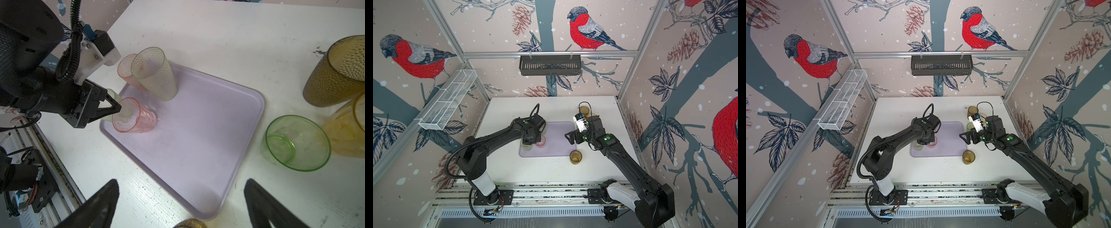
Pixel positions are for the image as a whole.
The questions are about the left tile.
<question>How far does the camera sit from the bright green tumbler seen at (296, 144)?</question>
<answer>about 23.2 centimeters</answer>
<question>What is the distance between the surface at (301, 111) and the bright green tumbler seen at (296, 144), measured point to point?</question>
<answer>about 6.9 centimeters</answer>
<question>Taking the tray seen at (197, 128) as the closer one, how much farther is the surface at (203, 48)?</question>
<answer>about 9.0 centimeters</answer>
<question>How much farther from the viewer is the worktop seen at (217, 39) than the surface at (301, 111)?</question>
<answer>about 13.3 centimeters</answer>
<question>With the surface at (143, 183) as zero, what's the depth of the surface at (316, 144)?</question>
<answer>about -10.8 centimeters</answer>
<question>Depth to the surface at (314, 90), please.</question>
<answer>about 22.5 centimeters</answer>
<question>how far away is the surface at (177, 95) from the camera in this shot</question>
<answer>about 35.3 centimeters</answer>
